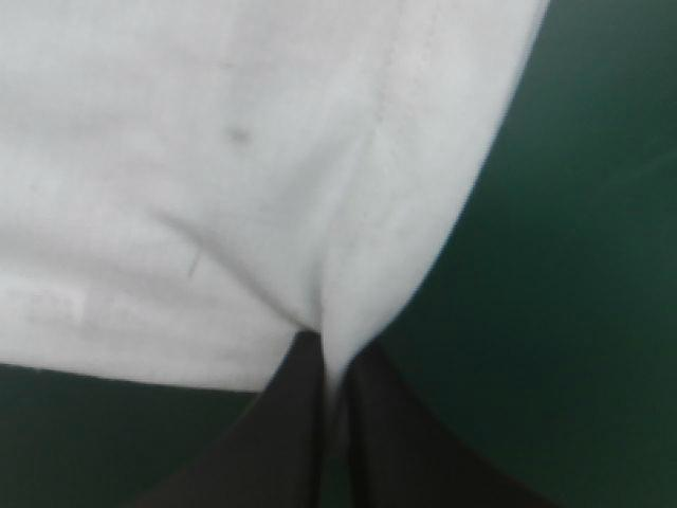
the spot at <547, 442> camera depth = 125 mm
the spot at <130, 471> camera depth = 137 mm
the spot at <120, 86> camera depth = 102 mm
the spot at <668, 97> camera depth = 93 mm
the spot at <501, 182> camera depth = 101 mm
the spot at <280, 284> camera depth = 115 mm
